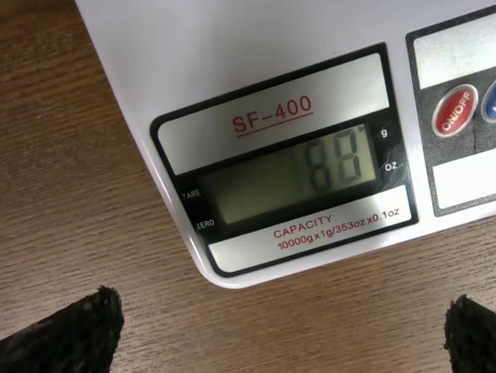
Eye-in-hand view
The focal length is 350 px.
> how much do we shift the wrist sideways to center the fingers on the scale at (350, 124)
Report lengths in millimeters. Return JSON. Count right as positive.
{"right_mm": 18}
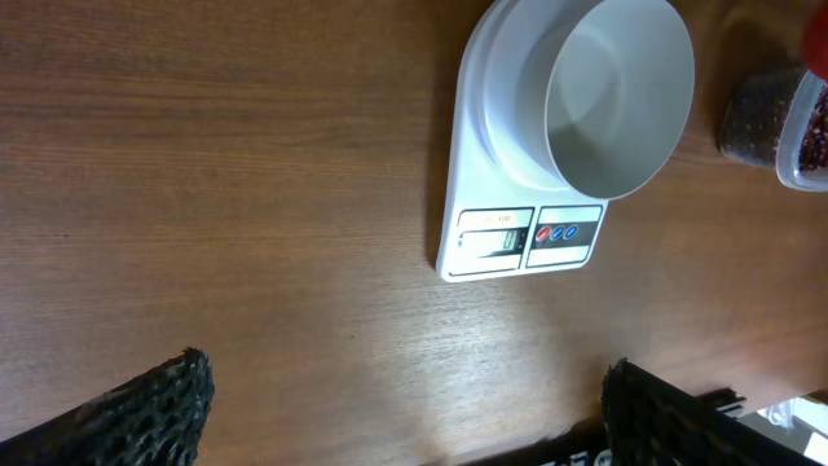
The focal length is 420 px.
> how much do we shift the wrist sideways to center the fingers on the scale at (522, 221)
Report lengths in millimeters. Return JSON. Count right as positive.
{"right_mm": 84}
